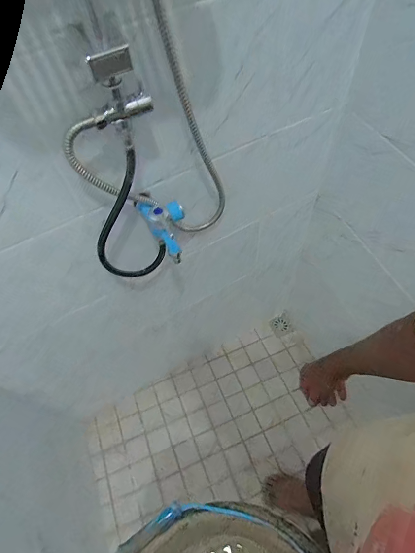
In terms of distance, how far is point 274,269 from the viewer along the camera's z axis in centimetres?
98.1

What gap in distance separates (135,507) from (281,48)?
45.82 inches

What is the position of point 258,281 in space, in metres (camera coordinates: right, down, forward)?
(0.157, 0.016, 1.019)

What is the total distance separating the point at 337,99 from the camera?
23.25 inches

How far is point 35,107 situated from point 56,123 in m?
0.030

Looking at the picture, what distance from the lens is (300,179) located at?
73.9 centimetres

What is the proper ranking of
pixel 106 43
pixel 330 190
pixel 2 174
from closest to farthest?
pixel 106 43
pixel 2 174
pixel 330 190

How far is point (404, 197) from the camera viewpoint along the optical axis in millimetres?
598

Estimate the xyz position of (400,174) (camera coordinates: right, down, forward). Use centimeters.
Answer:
(34.4, -18.1, 58.4)

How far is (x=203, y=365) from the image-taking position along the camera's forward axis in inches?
47.62

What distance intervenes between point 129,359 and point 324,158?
856 millimetres

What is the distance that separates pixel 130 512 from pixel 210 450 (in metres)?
0.284

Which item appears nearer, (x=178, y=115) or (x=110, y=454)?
(x=178, y=115)

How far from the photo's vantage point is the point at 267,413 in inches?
43.48

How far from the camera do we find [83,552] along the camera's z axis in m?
0.814

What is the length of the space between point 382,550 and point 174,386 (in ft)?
3.154

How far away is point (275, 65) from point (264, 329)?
0.906m

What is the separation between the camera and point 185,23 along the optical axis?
0.411 metres

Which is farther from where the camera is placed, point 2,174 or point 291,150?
point 291,150

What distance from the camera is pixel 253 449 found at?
41.28 inches

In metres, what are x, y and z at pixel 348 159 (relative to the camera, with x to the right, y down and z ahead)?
(0.289, -0.239, 0.672)

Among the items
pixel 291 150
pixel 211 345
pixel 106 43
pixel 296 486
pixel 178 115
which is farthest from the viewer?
pixel 211 345

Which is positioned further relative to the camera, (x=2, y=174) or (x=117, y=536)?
(x=117, y=536)
